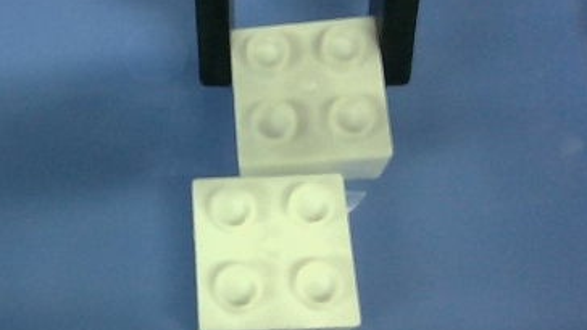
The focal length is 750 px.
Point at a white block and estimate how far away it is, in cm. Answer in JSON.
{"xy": [274, 276], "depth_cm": 14.5}
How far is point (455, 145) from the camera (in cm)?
17.7
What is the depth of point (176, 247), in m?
0.17
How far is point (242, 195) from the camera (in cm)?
14.9
